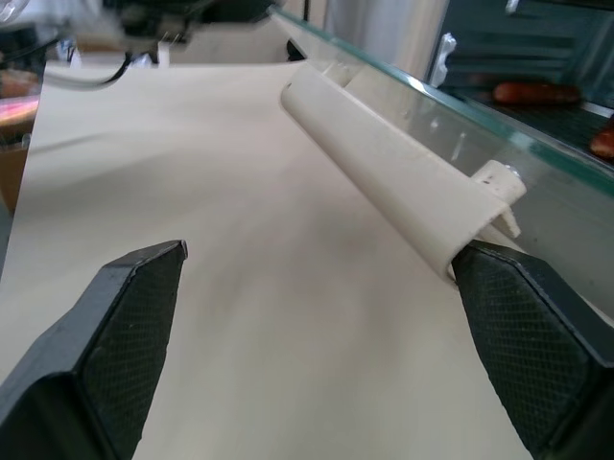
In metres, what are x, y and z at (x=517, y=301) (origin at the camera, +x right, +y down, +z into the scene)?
(0.040, 0.014, 0.071)

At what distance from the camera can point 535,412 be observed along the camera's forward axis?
2.57 inches

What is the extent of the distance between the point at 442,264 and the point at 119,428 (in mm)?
78

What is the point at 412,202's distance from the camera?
105 mm

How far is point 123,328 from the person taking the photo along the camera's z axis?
0.213 feet

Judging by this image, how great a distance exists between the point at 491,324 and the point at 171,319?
0.233 ft

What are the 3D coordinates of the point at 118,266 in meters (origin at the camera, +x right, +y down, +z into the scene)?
(-0.037, 0.007, 0.075)

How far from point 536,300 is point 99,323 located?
7.4 centimetres

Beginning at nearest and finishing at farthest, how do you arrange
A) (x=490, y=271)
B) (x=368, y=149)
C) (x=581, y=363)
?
(x=581, y=363) → (x=490, y=271) → (x=368, y=149)

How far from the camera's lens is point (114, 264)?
0.08 m

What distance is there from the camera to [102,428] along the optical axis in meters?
0.06

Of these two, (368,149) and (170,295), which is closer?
(170,295)

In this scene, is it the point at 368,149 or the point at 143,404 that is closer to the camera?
the point at 143,404

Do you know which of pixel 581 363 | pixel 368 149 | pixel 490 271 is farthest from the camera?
pixel 368 149

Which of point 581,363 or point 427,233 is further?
point 427,233

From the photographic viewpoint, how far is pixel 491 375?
0.08 metres

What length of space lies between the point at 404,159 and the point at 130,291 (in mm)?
83

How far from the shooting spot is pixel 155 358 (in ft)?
0.25

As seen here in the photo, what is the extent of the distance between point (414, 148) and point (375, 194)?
0.060 ft

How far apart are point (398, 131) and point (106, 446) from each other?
0.11 m

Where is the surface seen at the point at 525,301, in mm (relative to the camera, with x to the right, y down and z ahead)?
(41, 13, 69)

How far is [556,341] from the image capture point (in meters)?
0.06

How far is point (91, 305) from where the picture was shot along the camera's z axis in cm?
6.4
